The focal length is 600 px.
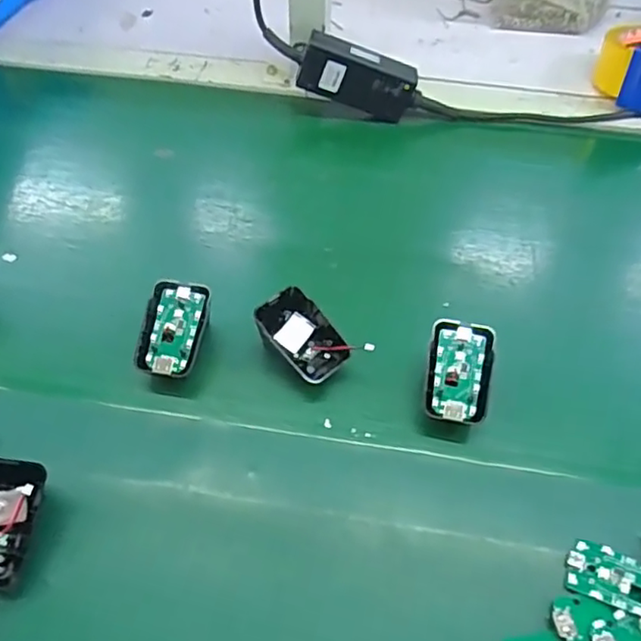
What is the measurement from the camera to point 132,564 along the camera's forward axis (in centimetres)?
35.5

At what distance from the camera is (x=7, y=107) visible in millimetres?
780

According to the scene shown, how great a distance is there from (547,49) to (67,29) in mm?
589

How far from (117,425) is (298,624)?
0.179m

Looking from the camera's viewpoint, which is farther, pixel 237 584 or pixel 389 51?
pixel 389 51

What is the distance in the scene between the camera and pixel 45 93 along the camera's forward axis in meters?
0.770

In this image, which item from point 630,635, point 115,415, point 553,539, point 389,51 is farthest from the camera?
point 389,51

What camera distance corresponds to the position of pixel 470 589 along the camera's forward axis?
0.343 metres

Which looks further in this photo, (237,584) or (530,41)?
(530,41)

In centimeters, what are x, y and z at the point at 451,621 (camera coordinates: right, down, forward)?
(7.3, 16.7, 33.3)

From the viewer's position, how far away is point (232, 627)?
332mm

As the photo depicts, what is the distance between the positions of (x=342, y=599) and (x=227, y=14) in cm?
73.2

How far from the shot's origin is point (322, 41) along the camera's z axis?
22.91 inches

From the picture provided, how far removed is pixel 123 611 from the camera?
0.341m

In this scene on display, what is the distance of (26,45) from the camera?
0.712 metres

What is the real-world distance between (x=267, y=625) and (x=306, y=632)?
0.022 m

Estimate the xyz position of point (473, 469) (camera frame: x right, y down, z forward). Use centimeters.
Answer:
(9.9, 9.7, 39.0)

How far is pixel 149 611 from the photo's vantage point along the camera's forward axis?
33.9cm

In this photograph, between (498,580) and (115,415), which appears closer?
(498,580)

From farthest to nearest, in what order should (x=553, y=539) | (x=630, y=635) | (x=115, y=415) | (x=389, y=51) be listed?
1. (x=389, y=51)
2. (x=115, y=415)
3. (x=553, y=539)
4. (x=630, y=635)

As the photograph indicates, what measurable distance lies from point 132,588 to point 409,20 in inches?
28.11

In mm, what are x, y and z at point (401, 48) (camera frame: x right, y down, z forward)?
(97, -328, 724)

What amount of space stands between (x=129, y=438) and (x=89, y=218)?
230 mm
